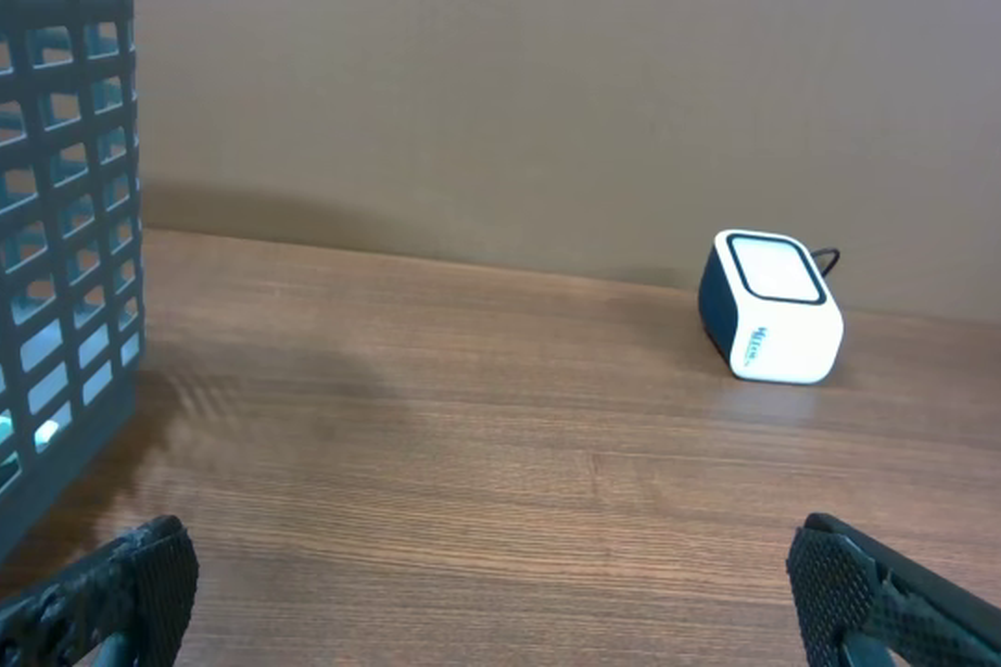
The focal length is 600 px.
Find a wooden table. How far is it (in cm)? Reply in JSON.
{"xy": [456, 445], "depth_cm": 37.8}
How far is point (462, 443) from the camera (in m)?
0.381
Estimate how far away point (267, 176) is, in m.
0.595
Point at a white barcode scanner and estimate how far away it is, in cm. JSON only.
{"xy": [770, 304], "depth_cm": 47.5}
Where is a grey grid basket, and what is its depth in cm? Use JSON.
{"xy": [30, 278], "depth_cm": 24.3}
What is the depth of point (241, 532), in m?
0.300
